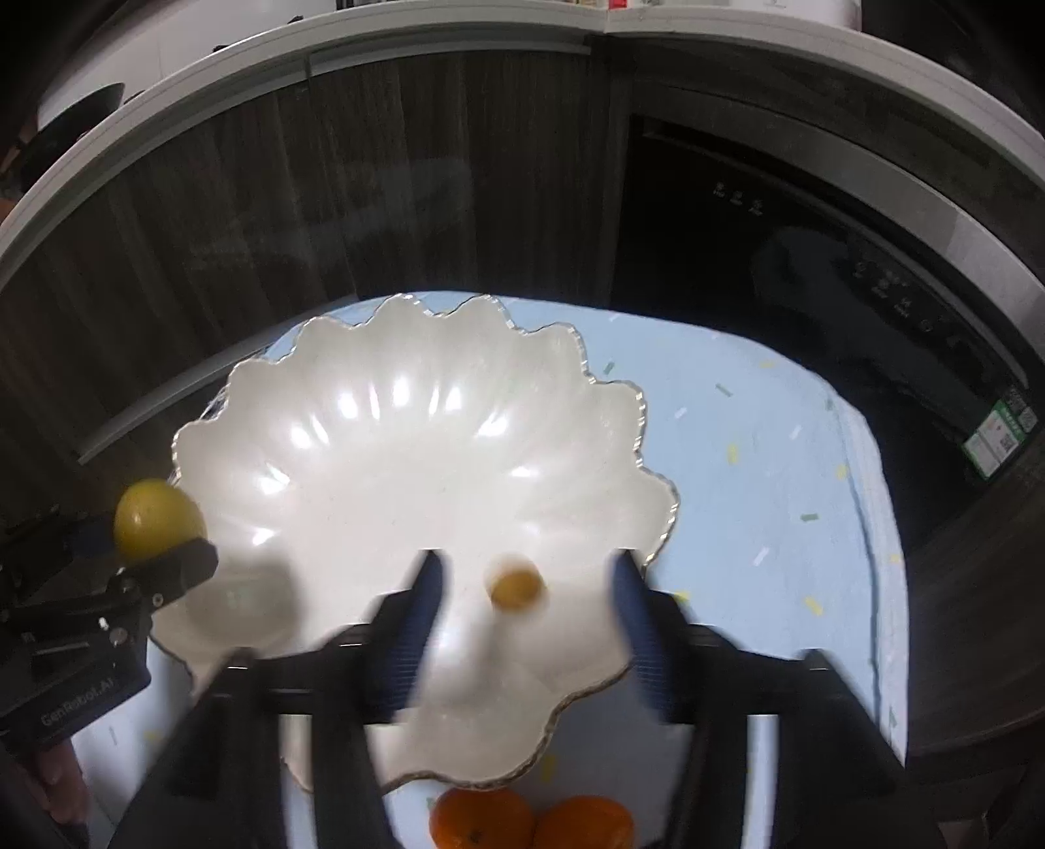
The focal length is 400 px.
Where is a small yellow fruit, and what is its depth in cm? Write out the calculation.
Position in the image: (516, 588)
Opposite edges: (497, 608), (536, 569)
Span in the image = sqrt((536 - 497)**2 + (608 - 569)**2) = 55 px
True span ~ 2.8 cm
Distance from the camera = focal length * true span / span in the image = 400 * 2.8 / 55 = 20.4 cm
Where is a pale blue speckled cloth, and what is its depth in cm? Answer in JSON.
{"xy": [751, 457], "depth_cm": 24.9}
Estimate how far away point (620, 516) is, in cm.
18.2
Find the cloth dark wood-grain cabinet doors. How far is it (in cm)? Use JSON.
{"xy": [326, 228], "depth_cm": 39.5}
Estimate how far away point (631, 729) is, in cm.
15.6
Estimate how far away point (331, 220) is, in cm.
39.0
